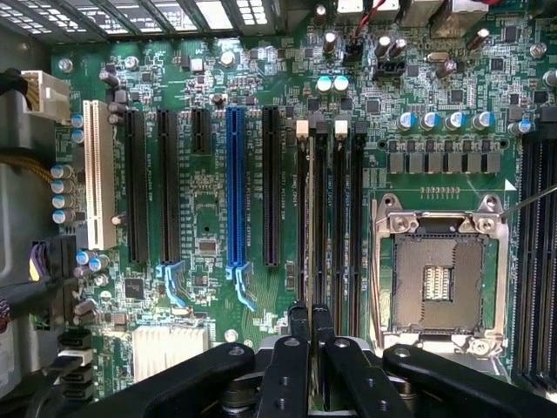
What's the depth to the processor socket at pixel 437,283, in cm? 19.6 centimeters.
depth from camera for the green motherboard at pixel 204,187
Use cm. 20.4 centimeters.
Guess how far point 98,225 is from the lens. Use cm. 19.6 centimeters.
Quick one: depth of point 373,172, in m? 0.195 meters.
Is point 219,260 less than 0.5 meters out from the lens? Yes.
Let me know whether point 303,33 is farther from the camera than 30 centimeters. No.
